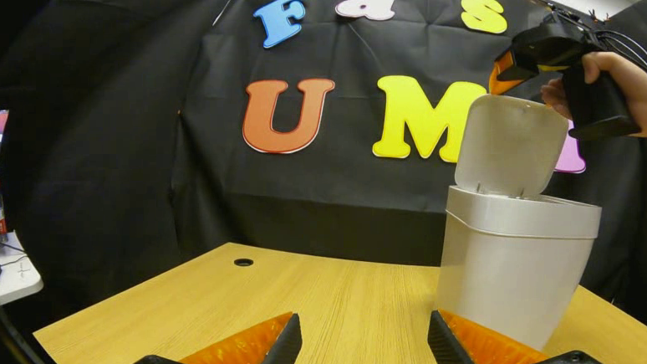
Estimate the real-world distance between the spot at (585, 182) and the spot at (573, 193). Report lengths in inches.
Estimated: 3.1 inches.
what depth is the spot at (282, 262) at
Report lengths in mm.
622 millimeters, roughly.
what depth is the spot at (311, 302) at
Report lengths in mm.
Looks like 429 millimeters.
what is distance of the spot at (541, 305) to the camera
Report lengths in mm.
Maybe 199 millimeters.
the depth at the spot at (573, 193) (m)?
The camera is 0.557 meters from the spot at (573, 193).
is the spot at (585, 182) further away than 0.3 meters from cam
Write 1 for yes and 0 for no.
1
